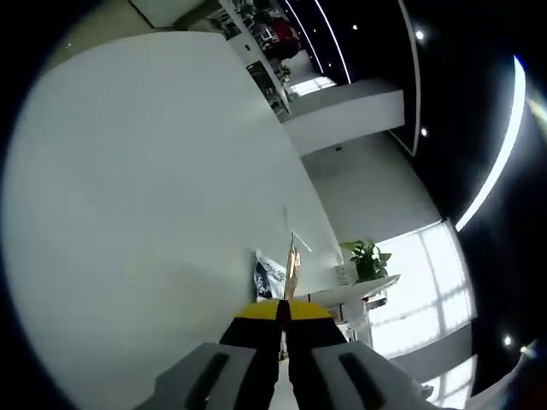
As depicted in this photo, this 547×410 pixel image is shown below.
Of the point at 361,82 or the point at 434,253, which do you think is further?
the point at 361,82

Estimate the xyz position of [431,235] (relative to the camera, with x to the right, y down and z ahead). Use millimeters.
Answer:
(2306, 289, 2074)

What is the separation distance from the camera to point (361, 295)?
0.239m

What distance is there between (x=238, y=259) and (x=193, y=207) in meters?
0.081

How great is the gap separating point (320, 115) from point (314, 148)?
1.930ft

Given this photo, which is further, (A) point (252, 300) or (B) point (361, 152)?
(B) point (361, 152)

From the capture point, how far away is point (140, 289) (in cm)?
8.4

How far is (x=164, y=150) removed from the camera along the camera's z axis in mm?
137

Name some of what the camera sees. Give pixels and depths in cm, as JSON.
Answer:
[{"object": "white tabletop", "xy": [154, 196], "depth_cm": 11.8}, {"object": "potted plant", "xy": [367, 259], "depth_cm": 103.0}, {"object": "blue-and-white packet", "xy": [269, 278], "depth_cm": 24.7}]

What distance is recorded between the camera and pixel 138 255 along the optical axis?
0.302ft

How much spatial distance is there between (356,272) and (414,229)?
1966mm

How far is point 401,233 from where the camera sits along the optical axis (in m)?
2.288

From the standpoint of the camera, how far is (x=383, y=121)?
225.3cm

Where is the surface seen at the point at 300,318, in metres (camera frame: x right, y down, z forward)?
(0.010, 0.053, 0.084)

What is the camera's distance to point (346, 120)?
2289 millimetres

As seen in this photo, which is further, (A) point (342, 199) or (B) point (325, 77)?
(B) point (325, 77)

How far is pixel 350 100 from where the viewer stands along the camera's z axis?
202.6 centimetres

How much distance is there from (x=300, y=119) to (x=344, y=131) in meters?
0.738
